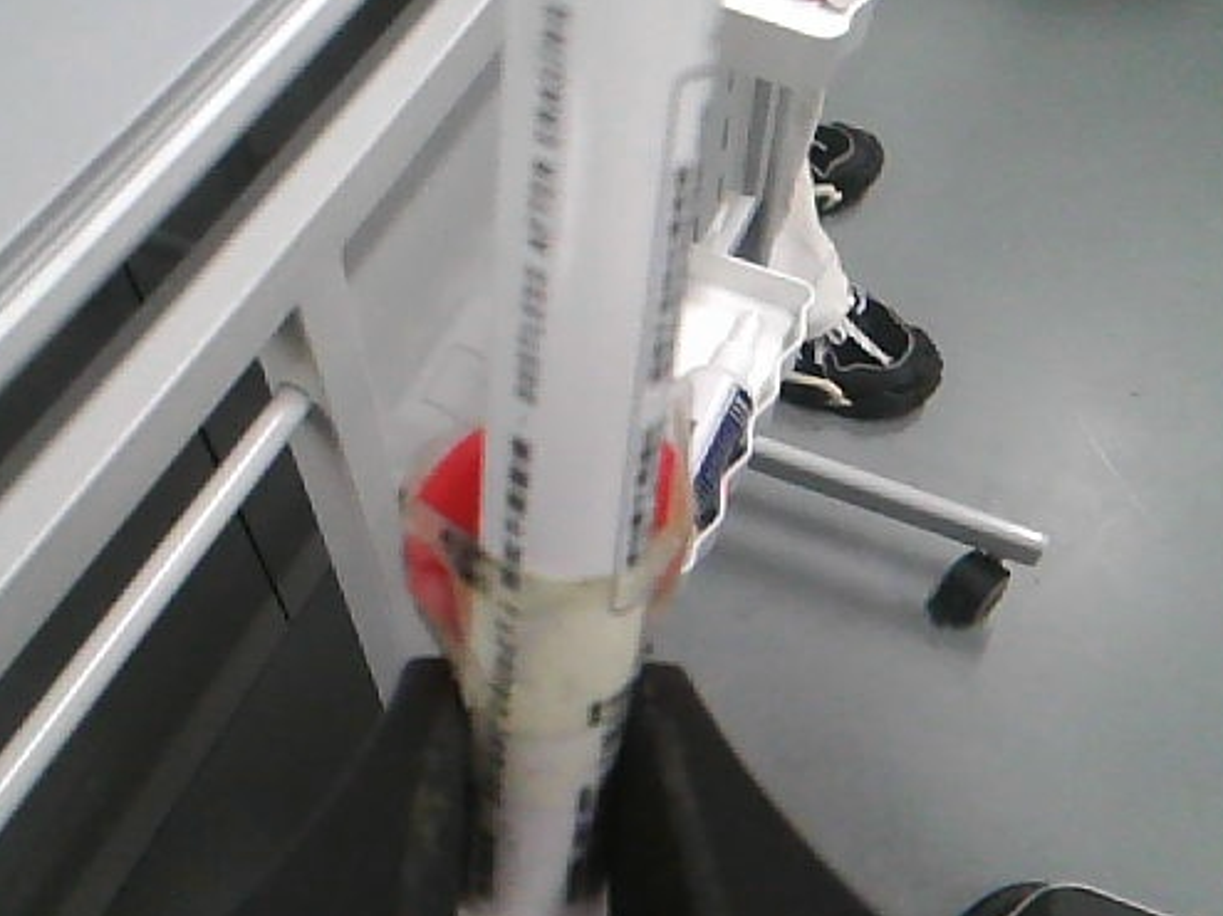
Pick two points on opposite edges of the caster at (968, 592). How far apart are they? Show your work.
Actual span ≈ 7.4 cm
Edge pixels: (946, 625), (992, 557)
Span in the image = sqrt((992 - 946)^2 + (625 - 557)^2) = 82 px
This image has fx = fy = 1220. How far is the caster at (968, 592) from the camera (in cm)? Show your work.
Distance = focal length * actual span / span in the image = 1220 * 7.4 / 82 = 110.1 cm
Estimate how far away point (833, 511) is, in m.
1.14
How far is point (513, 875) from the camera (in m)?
0.10
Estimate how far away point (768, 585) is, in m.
1.09
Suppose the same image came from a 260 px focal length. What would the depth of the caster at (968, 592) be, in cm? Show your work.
Distance = focal length * actual span / span in the image = 260 * 7.4 / 82 = 23.5 cm
